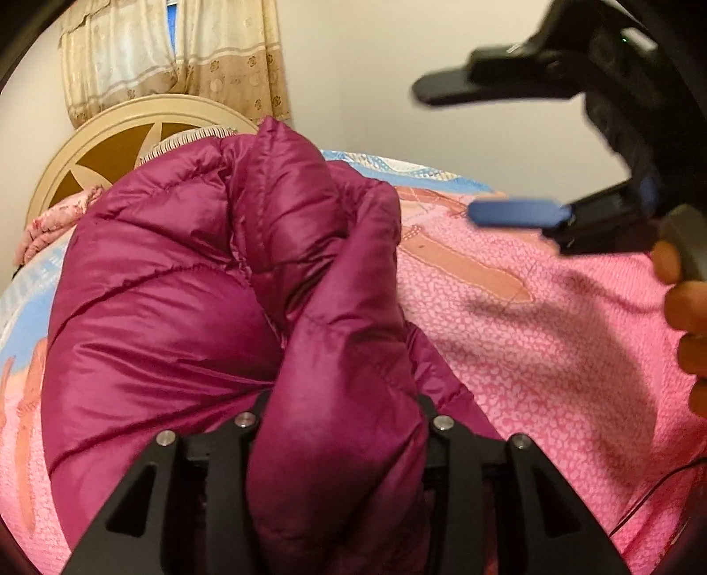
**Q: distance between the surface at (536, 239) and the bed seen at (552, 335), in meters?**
0.152m

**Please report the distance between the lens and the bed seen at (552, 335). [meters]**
0.147m

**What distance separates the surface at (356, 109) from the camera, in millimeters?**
1488mm

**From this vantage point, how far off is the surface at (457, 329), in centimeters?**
16.2cm

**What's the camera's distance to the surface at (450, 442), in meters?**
0.067m

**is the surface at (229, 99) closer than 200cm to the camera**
yes

